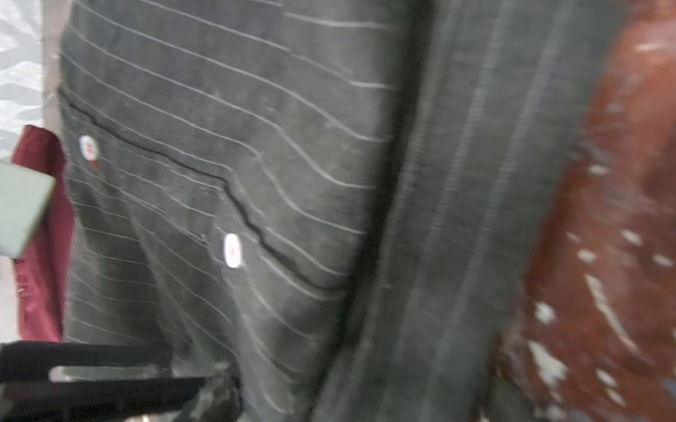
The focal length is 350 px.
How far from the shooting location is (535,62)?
78mm

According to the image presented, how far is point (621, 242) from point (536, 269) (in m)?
0.019

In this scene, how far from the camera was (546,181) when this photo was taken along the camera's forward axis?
0.082m

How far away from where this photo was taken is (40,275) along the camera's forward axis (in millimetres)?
387

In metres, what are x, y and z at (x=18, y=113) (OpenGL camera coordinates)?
(-0.522, 0.153, -0.598)

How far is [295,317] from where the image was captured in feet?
0.332

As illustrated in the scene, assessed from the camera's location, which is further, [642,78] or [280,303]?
[280,303]

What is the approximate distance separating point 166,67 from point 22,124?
25.07 inches

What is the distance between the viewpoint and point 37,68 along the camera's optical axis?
24.19 inches

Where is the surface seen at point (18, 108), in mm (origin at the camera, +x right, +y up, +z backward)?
(-522, 159, -597)

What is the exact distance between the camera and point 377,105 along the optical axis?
82 millimetres

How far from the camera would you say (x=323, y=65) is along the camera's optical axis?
0.087m

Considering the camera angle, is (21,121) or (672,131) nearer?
(672,131)

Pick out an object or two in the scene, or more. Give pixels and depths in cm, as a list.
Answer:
- cloth (465, 200): 8.6 cm

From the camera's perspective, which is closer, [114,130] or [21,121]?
[114,130]

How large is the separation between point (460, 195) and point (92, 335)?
23.2 centimetres

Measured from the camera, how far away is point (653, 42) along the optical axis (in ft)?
0.229
